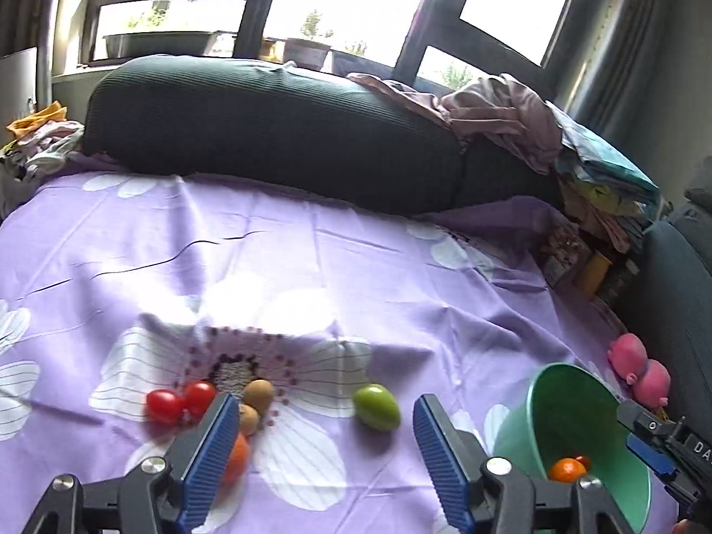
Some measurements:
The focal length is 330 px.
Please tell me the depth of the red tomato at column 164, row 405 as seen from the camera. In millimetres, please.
About 218 millimetres.
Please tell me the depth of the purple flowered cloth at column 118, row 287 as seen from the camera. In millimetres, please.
About 285 millimetres.
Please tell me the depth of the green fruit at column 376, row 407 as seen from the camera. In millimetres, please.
About 261 millimetres.
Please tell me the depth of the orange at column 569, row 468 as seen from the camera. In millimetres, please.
About 236 millimetres.
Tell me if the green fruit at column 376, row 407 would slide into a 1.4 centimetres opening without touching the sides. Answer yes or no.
No.
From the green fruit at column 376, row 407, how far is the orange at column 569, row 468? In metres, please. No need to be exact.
About 0.21 metres.
